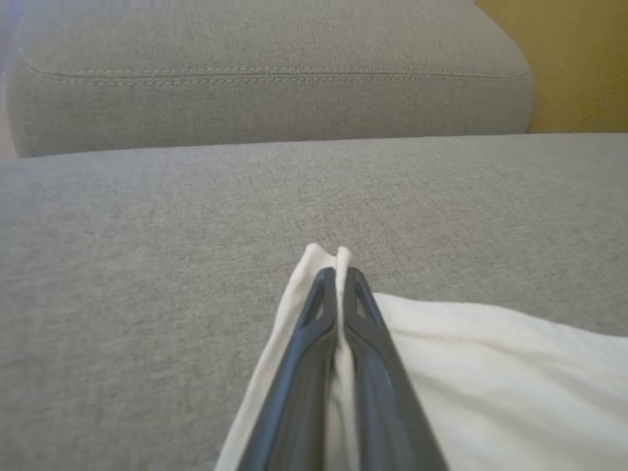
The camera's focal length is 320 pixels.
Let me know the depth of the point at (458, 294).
Roughly 11.0 cm from the viewpoint.

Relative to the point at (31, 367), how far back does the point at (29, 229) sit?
3.1 cm.

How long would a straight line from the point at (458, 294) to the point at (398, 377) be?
Around 5.8 cm, point to point.

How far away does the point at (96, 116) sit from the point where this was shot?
25.4 cm from the camera.

